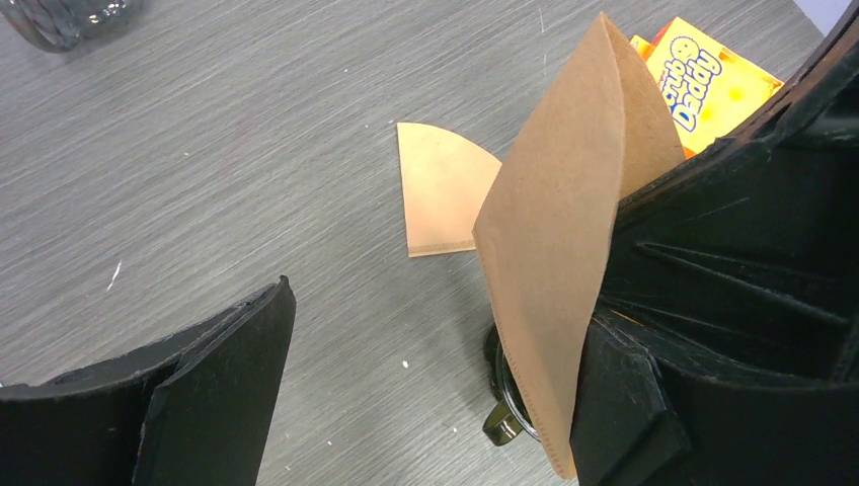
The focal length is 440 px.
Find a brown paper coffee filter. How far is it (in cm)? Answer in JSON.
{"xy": [449, 169], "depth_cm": 37.9}
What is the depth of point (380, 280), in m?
0.356
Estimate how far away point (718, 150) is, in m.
0.108
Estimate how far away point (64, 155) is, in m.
0.363
